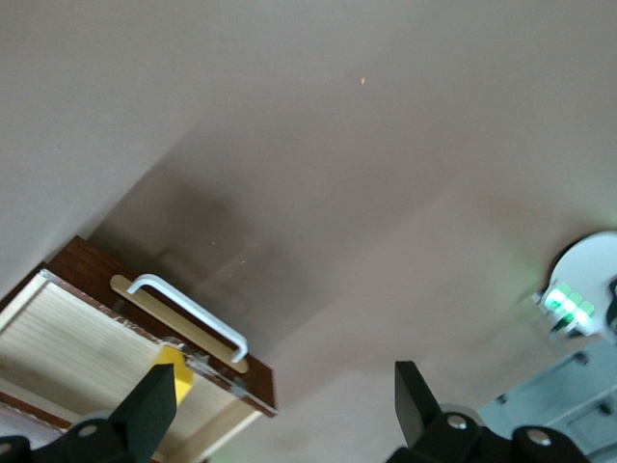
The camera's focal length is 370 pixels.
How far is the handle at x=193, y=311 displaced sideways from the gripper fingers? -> 126mm to the left.
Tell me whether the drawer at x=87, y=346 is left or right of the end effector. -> That's left.
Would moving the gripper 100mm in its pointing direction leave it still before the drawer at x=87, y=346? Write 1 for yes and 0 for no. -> 1
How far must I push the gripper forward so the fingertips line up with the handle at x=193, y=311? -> The handle at x=193, y=311: 275mm.
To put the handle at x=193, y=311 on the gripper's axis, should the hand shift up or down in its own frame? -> Shift down.
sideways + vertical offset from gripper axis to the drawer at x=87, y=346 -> It's 277mm to the left and 125mm down.
